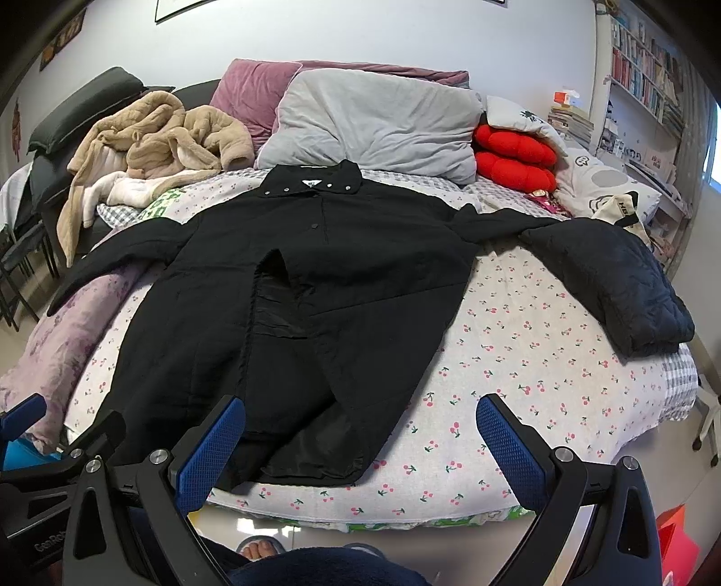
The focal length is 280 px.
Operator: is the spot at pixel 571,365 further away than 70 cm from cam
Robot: no
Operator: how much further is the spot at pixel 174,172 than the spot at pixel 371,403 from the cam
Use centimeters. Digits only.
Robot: 57.4
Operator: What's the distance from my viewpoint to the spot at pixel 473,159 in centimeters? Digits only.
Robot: 90.2
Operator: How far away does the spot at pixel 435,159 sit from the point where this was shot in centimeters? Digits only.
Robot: 86.9
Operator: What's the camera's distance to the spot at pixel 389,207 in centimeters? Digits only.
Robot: 61.8
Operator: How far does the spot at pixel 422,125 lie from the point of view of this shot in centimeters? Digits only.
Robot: 88.2
